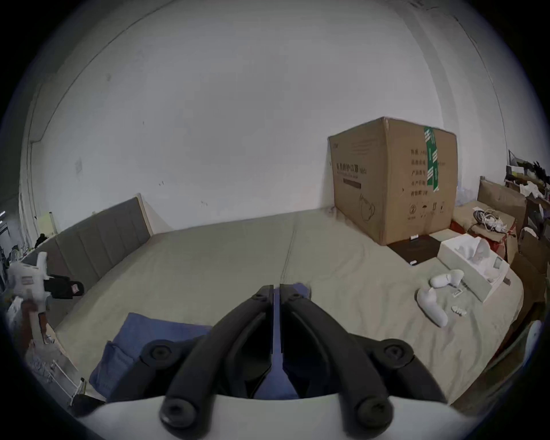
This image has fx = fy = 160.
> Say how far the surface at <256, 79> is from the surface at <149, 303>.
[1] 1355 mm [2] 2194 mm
1
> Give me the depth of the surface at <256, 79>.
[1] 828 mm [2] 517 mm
1
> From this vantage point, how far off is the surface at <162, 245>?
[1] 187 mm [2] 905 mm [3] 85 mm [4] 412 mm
2
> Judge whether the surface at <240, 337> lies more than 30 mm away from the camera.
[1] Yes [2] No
1
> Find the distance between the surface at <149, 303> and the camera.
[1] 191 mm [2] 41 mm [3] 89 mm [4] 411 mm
4
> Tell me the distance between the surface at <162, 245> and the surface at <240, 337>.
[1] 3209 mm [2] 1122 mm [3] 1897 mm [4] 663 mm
2
